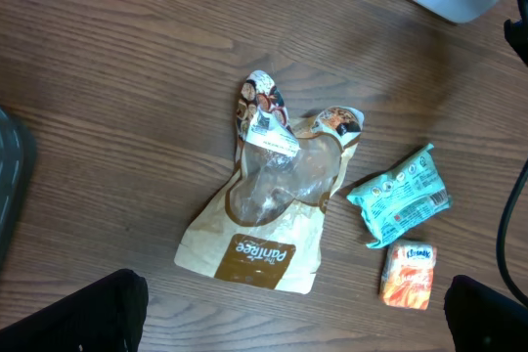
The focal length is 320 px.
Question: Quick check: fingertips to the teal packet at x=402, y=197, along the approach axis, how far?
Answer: It's 23.5 centimetres.

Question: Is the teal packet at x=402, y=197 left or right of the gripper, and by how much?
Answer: 12.0 centimetres right.

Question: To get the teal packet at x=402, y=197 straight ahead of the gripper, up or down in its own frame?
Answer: The gripper should go down.

